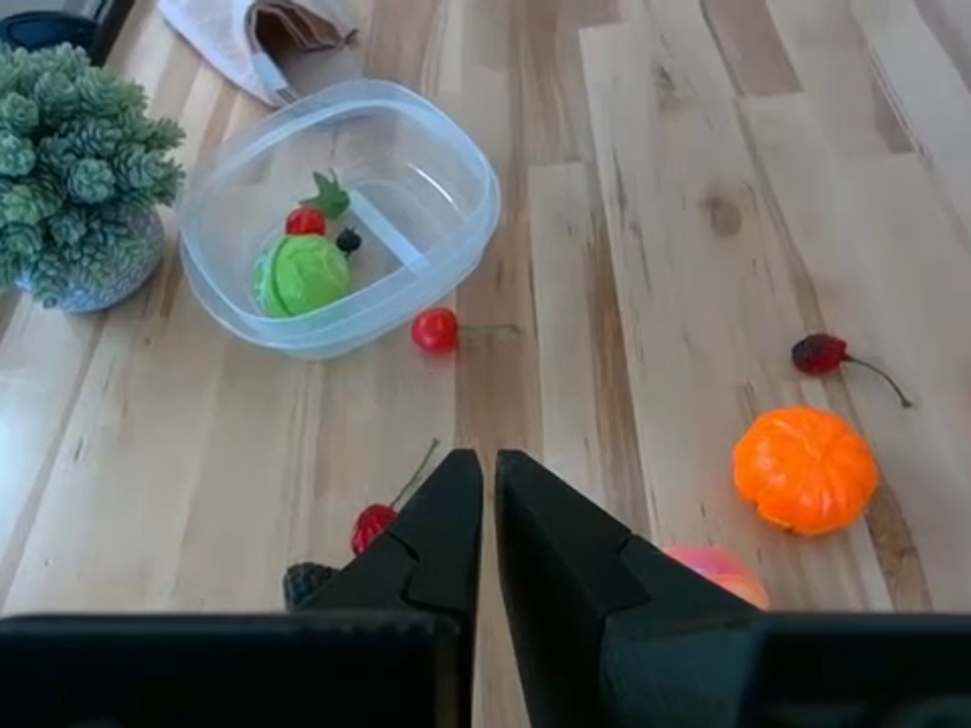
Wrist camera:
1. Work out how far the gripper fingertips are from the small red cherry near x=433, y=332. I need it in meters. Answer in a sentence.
The gap between the jaw tips and the small red cherry near x=433, y=332 is about 0.239 meters.
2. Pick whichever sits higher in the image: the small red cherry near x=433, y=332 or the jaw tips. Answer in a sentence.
In the image, the small red cherry near x=433, y=332 appears higher than the jaw tips.
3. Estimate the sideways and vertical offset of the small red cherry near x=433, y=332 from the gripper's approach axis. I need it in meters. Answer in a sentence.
To center the small red cherry near x=433, y=332 on the tool axis, the gripper moves 0.013 meters to the left and 0.044 meters down.
